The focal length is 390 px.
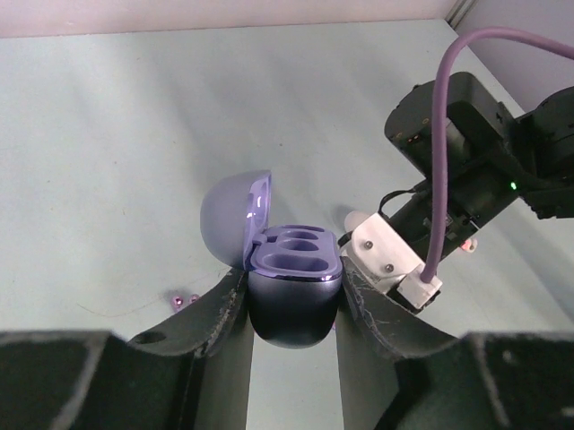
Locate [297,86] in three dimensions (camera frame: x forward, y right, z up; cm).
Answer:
(62.2, 1.7, 20.8)

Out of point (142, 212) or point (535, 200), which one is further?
point (142, 212)

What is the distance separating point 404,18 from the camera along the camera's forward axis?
2.736ft

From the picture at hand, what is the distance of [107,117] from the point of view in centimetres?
49.0

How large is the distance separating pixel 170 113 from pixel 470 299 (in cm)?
47.6

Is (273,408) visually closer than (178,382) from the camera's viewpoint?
No

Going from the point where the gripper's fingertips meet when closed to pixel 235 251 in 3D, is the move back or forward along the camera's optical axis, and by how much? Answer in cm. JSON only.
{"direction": "back", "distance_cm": 3.6}

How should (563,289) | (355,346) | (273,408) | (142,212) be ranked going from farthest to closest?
1. (563,289)
2. (142,212)
3. (273,408)
4. (355,346)

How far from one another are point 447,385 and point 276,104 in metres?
0.577

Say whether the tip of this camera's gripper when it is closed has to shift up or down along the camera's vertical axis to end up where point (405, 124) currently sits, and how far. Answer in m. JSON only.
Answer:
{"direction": "up", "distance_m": 0.083}

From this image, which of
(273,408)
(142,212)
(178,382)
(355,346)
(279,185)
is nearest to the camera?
(178,382)

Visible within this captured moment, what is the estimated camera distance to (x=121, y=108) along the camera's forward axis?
0.503 m

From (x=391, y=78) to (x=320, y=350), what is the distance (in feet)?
1.709

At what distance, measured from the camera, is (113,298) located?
0.388 m

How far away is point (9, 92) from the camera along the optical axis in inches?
18.45

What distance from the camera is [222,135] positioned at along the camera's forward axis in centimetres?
52.8

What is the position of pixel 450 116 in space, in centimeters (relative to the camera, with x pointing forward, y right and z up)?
(25.3, 11.0, 6.6)

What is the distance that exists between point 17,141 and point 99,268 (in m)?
0.182

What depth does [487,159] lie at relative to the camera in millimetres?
269

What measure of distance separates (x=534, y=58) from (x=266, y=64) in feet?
1.949

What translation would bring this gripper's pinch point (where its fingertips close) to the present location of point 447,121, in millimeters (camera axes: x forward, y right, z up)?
(105, 103, 82)

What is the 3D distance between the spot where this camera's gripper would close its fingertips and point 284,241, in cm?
2.8

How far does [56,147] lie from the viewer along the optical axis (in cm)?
45.0

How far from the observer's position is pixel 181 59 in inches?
22.69

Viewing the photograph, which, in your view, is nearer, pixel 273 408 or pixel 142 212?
pixel 273 408

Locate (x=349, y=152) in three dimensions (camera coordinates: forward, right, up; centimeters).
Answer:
(58.3, 9.5, 9.4)

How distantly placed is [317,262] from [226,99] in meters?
0.495
